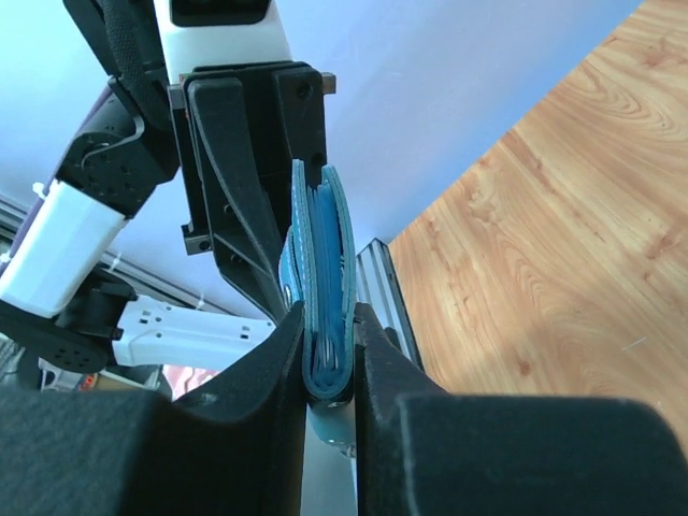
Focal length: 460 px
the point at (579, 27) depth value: 62.5 centimetres.
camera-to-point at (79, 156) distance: 30.3 centimetres.
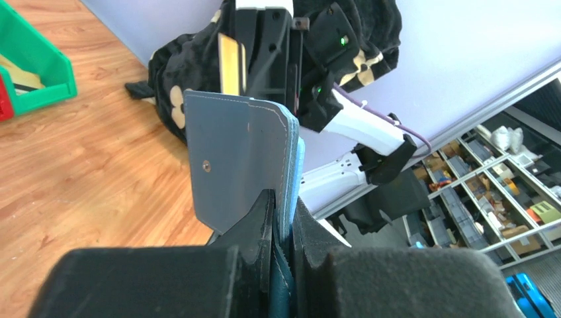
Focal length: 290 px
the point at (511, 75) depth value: 71.2 centimetres.
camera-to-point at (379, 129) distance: 49.0 centimetres.
